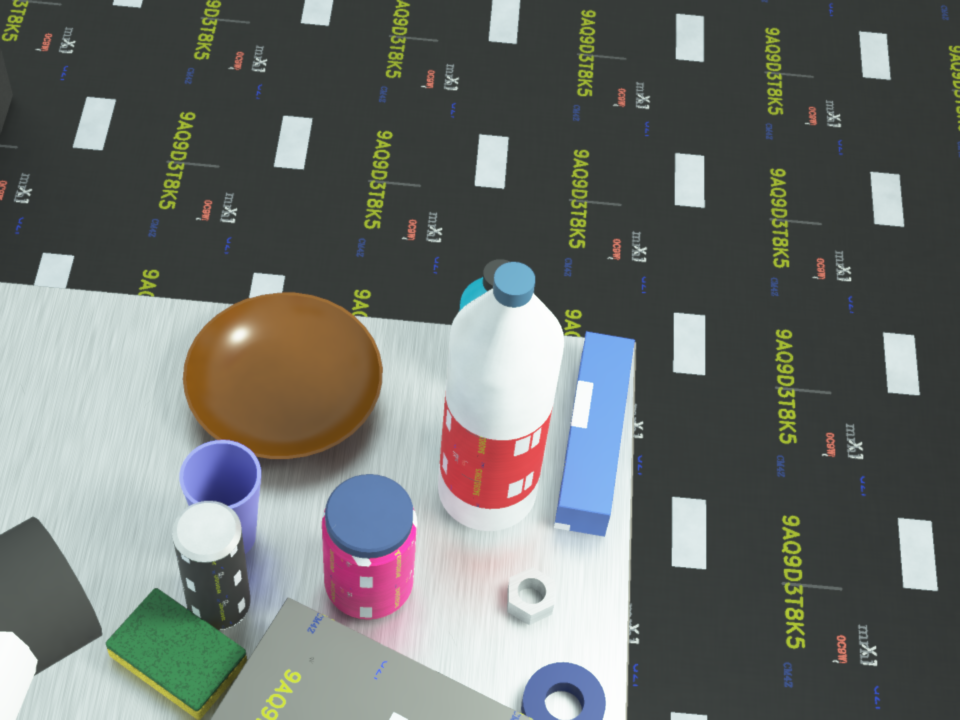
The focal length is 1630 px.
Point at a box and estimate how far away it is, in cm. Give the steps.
Location: (595, 435)
Endpoints: (569, 430), (620, 438)
Size in pixels = sqrt((620 - 569)**2 + (438 - 430)**2) = 52 px
Actual size ~ 4.6 cm
Depth = focal length * actual size / size in pixels = 1630 * 4.6 / 52 = 144.2 cm
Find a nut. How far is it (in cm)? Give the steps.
Location: (535, 583)
Endpoints: (531, 568), (531, 624)
Size in pixels = 624 - 568 = 56 px
Actual size ~ 4.7 cm
Depth = focal length * actual size / size in pixels = 1630 * 4.7 / 56 = 136.8 cm
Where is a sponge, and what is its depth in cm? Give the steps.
Location: (177, 653)
Endpoints: (128, 617), (226, 688)
Size in pixels = sqrt((226 - 128)**2 + (688 - 617)**2) = 121 px
Actual size ~ 10.1 cm
Depth = focal length * actual size / size in pixels = 1630 * 10.1 / 121 = 136.1 cm
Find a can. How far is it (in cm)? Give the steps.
Location: (212, 563)
Endpoints: (180, 572), (245, 559)
Size in pixels = sqrt((245 - 180)**2 + (572 - 559)**2) = 66 px
Actual size ~ 5.1 cm
Depth = focal length * actual size / size in pixels = 1630 * 5.1 / 66 = 126.0 cm
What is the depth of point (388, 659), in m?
1.293
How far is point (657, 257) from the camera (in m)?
2.700
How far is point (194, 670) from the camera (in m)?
1.308
